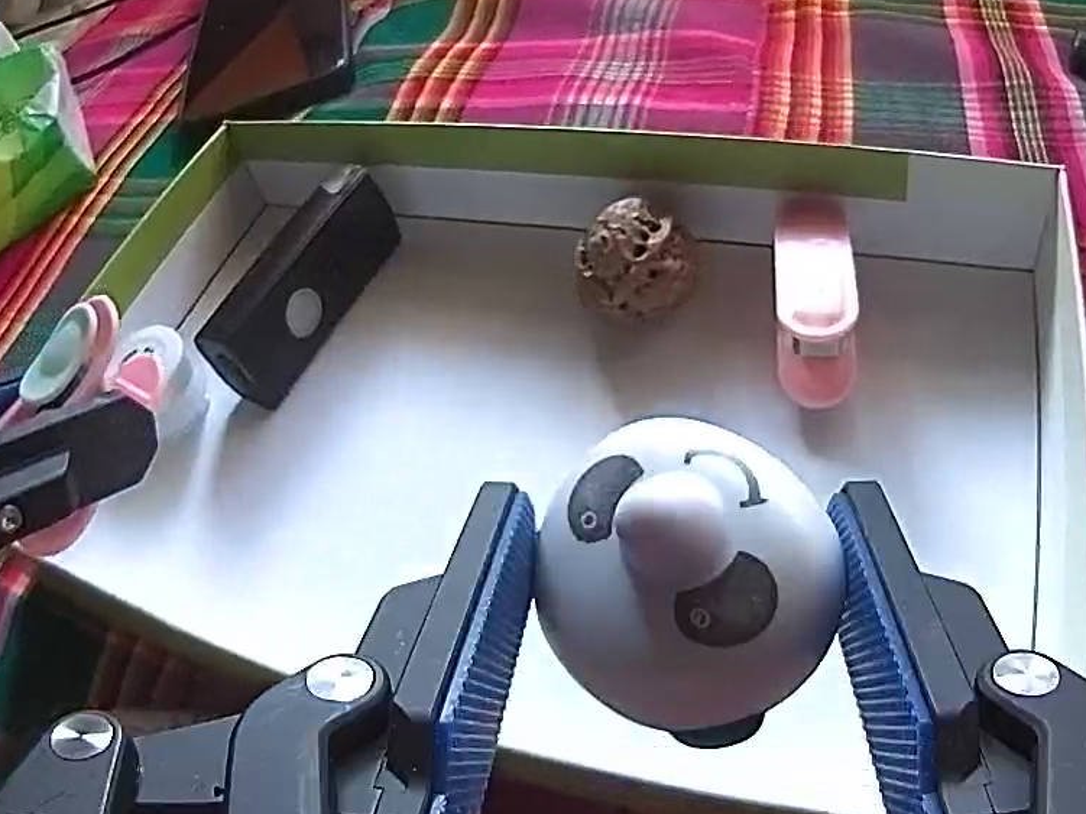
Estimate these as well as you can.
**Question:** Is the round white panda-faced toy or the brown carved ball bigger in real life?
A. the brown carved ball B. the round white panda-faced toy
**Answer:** B

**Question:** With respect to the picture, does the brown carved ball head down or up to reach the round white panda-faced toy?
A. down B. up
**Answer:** A

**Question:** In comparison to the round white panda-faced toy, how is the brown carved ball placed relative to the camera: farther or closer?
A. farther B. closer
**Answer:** A

